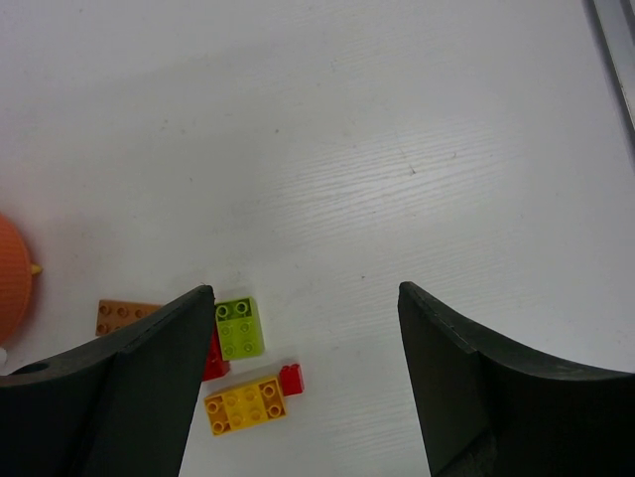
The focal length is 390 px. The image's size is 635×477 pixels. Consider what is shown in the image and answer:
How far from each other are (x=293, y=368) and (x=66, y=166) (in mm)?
273

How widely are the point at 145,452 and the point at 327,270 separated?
0.250 meters

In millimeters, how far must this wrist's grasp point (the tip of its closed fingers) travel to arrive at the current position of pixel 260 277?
194

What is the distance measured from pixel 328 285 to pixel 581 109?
0.262 m

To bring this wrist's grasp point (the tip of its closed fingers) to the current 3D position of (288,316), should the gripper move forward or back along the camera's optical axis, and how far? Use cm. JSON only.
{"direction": "forward", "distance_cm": 18.5}

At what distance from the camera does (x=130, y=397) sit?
8.3cm

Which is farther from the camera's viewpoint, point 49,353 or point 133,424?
point 49,353

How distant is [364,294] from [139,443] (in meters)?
0.257

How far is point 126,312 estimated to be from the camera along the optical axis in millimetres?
330

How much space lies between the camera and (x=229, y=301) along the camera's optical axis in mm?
319

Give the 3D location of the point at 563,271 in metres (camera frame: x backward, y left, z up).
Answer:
(-0.322, -0.202, -0.025)

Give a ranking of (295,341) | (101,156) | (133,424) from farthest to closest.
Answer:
(101,156), (295,341), (133,424)

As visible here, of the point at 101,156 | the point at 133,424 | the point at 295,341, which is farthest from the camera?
the point at 101,156

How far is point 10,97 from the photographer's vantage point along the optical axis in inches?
14.29

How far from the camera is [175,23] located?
35.8cm

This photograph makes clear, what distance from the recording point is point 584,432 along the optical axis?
0.050m

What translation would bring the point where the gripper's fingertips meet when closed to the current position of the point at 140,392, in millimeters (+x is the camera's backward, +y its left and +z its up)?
(61, 35, -15)

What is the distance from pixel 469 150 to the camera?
1.095 ft

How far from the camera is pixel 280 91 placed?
0.347m

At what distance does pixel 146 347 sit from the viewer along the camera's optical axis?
91 mm

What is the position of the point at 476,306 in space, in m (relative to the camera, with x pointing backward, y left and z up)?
(-0.325, -0.131, -0.054)

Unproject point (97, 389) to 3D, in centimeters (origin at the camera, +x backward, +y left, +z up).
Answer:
(-7.1, 4.1, -2.7)

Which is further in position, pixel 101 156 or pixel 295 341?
pixel 101 156

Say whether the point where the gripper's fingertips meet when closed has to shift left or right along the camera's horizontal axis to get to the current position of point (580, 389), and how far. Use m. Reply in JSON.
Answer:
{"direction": "right", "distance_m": 0.036}

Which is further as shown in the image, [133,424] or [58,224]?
[58,224]

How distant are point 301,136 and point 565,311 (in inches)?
10.46

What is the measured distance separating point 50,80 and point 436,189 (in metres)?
0.367
